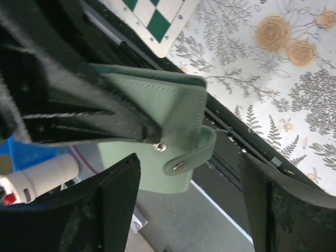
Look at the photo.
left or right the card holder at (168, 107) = left
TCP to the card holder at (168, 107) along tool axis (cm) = 1.8
